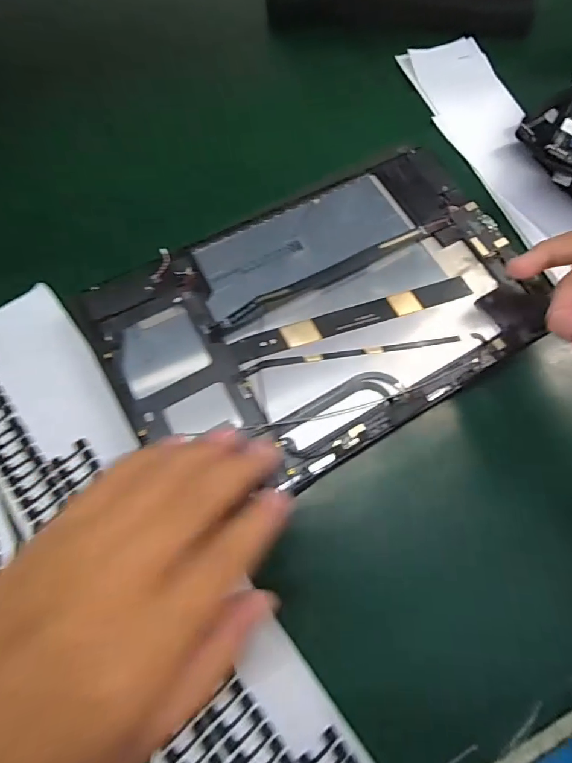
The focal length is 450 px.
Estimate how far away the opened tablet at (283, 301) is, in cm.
25.5
